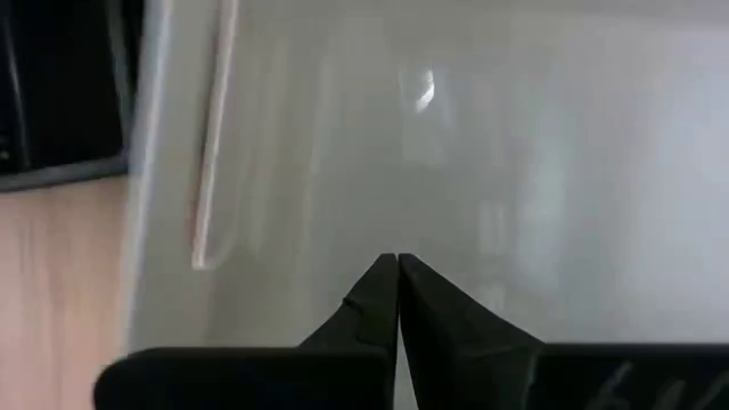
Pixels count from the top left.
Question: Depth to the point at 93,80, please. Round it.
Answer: 18 centimetres from the camera.

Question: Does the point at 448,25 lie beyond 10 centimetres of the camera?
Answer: Yes

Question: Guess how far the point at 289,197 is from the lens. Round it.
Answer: The camera is 18 centimetres from the point at 289,197.

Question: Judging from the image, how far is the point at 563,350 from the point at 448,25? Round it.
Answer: 18 centimetres or so.

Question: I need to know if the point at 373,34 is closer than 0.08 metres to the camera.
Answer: No

